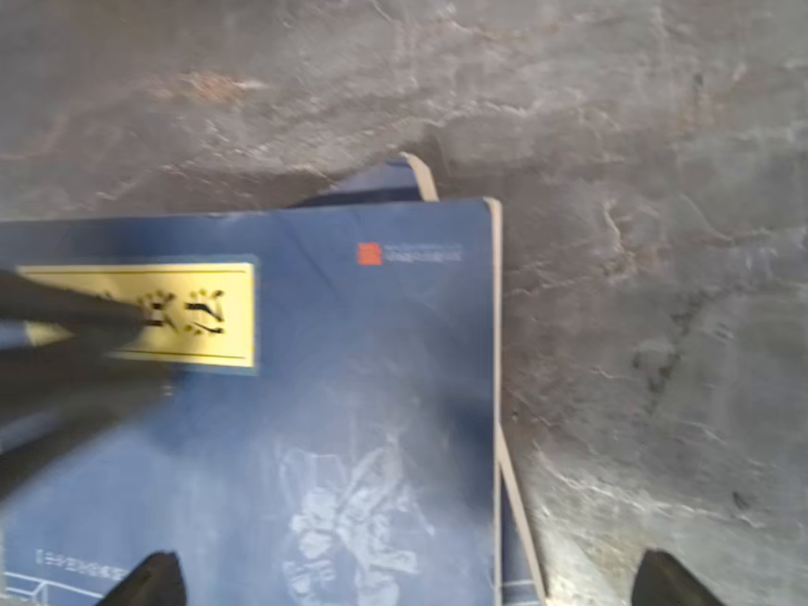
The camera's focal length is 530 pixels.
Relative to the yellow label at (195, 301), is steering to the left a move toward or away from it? toward
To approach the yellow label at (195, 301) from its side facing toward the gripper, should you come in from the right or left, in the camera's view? right
